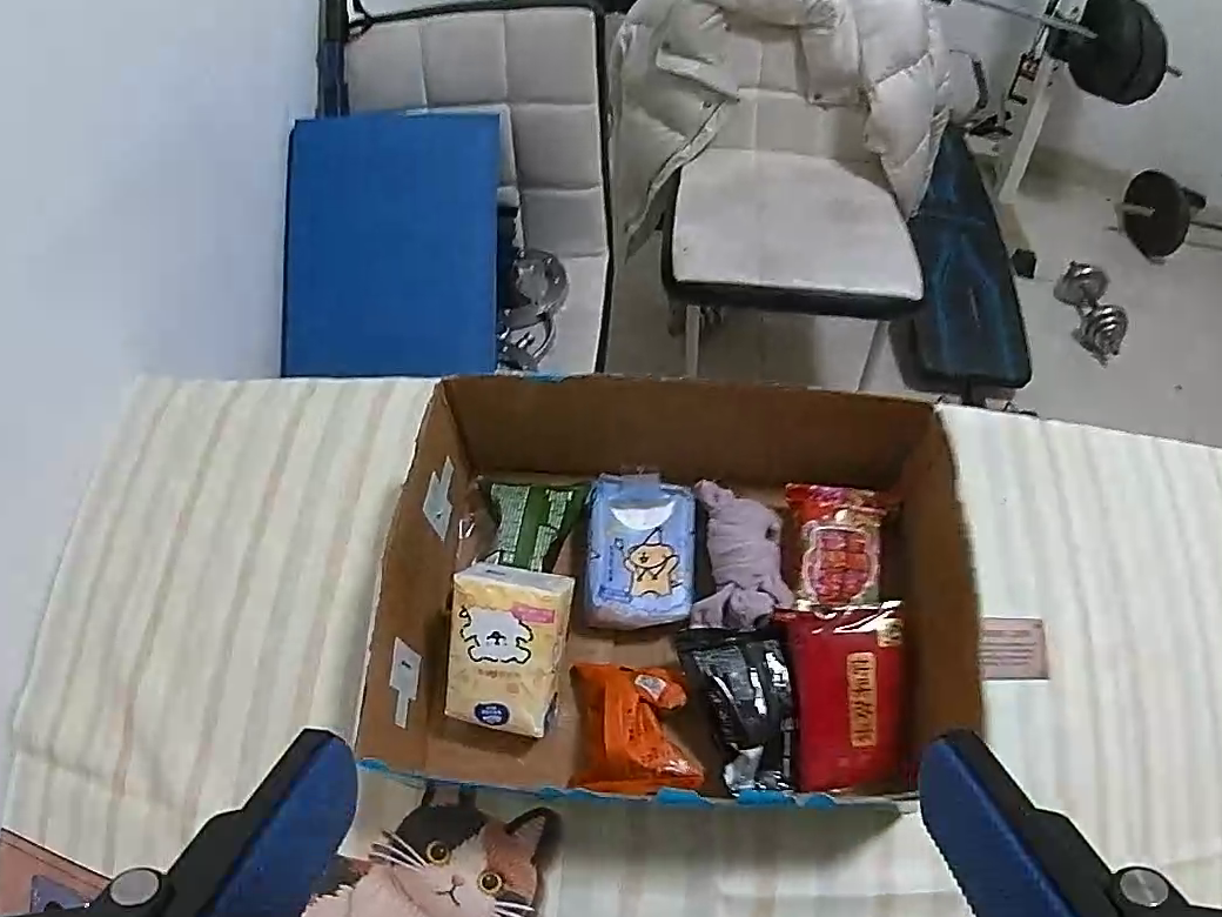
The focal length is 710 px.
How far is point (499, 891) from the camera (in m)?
0.40
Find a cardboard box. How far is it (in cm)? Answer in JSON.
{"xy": [749, 441], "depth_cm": 48.6}
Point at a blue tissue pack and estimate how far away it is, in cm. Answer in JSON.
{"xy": [638, 573], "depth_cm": 47.6}
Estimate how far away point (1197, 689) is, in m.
0.46
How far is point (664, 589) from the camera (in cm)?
47.2
